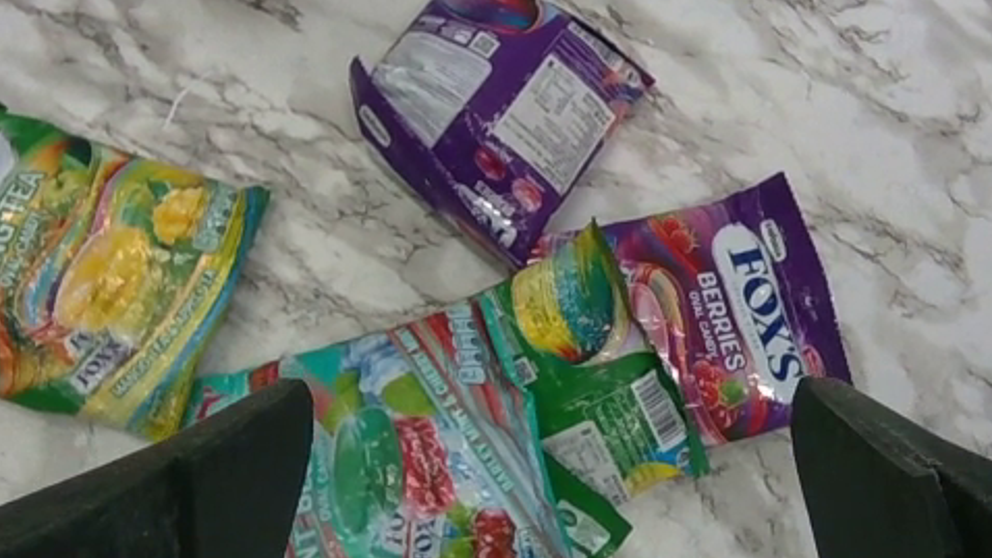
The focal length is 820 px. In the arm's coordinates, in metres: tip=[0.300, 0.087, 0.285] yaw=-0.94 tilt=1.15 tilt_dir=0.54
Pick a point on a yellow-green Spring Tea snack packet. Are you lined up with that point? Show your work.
Yellow-green Spring Tea snack packet: pixel (79, 260)
Spot straight below the gripper: (468, 456)
Gap right in the image ≈ -0.173 m
Gap up in the image ≈ 0.088 m
Image right, in the arm's axes = (cos(yaw), sin(yaw)) = (cos(-0.94), sin(-0.94)) = (0.590, -0.808)
Image up, in the arm's axes = (-sin(yaw), cos(yaw)) = (0.808, 0.590)
Move = gap right × image right + gap up × image up = -0.173 × (0.590, -0.808) + 0.088 × (0.808, 0.590) = (-0.031, 0.192) m
Goal = tip + move = (0.300, 0.087) + (-0.031, 0.192) = (0.269, 0.279) m
Distance to move = √((-0.031)² + 0.192²) = 0.194 m
Lined up (within 0.02 m)? 0.194 ≥ 0.02, so no
